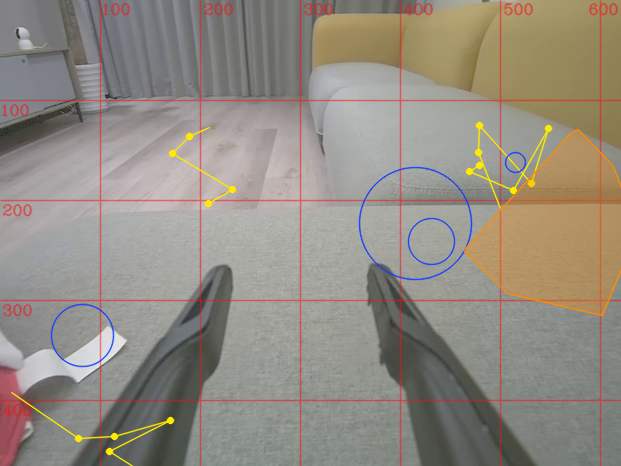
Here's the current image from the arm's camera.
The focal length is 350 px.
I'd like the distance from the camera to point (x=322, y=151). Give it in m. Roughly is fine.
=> 1.8 m
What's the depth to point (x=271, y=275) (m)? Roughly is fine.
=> 0.3 m
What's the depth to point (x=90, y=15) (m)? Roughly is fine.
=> 3.1 m
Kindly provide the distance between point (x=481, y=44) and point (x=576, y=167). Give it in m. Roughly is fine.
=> 1.1 m
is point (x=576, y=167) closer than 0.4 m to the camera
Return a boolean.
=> false
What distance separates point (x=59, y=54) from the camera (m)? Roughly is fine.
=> 2.2 m
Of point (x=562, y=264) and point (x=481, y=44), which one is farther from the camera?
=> point (x=481, y=44)
